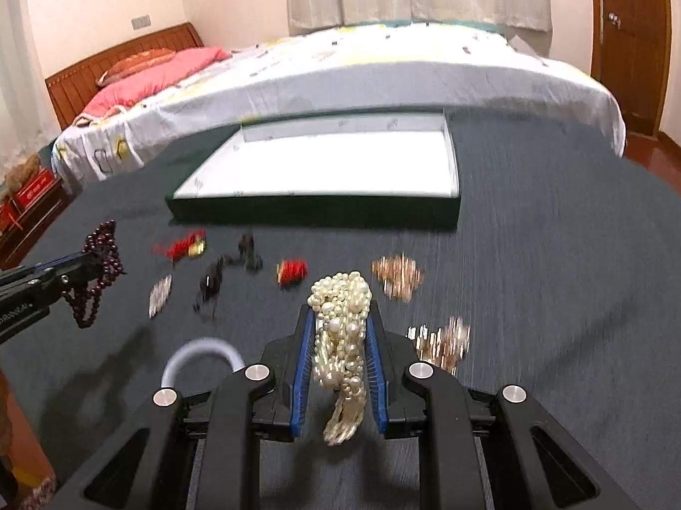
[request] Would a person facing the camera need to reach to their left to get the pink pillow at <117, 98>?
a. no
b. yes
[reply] a
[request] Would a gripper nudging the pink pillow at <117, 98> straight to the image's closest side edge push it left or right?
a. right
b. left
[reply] b
